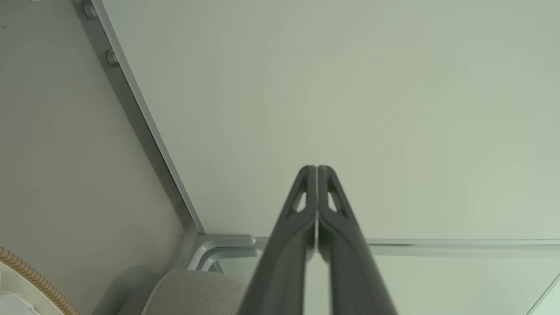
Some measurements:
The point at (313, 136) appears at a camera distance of 64.3 cm.
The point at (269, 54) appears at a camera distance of 55.2 cm.
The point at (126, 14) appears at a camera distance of 55.4 cm.
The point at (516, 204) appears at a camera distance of 64.1 cm.
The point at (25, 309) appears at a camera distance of 37.1 cm.
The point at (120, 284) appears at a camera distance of 66.9 cm.
